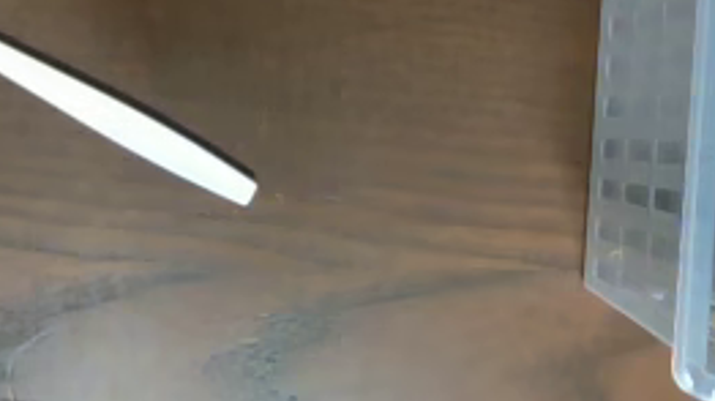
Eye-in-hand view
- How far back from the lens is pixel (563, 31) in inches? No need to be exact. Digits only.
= 12
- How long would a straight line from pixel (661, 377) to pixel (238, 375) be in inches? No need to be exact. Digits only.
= 6
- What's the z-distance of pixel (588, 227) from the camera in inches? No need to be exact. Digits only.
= 12
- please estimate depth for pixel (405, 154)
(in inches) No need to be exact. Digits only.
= 12
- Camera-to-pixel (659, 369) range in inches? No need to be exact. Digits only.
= 13
